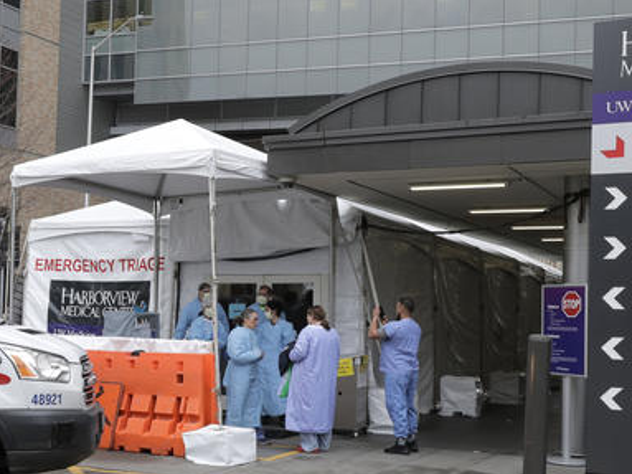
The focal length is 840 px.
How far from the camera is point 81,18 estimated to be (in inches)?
1420

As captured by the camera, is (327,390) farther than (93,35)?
No

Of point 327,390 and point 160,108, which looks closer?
point 327,390

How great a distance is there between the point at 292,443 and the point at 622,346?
5170 mm

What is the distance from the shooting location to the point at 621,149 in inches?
282

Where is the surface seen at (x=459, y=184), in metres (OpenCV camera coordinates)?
(1.86, -0.67, 11.04)

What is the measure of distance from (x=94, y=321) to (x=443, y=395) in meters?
6.16

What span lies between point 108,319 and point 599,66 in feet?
27.7

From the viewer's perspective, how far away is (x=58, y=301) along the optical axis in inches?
565

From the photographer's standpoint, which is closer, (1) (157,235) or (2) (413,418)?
(2) (413,418)

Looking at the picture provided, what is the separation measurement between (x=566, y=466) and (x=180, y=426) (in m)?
4.44

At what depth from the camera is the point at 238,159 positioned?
34.5ft

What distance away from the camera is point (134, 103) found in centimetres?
3771

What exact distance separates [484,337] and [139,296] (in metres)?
7.87

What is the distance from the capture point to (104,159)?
1091 cm

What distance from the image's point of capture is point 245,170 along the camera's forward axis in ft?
35.0

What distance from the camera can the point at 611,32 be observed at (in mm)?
7267

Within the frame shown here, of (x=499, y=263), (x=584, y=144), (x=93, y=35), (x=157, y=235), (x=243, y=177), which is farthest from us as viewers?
(x=93, y=35)

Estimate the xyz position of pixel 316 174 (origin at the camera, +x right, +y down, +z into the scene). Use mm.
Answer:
(-6, -766, 10415)

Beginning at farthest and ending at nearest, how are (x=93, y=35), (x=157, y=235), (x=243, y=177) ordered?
(x=93, y=35), (x=157, y=235), (x=243, y=177)

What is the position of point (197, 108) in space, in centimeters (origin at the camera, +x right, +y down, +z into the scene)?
(-525, -564, 3708)

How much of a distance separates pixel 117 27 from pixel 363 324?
29041 mm

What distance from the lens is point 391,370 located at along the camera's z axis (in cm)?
1008
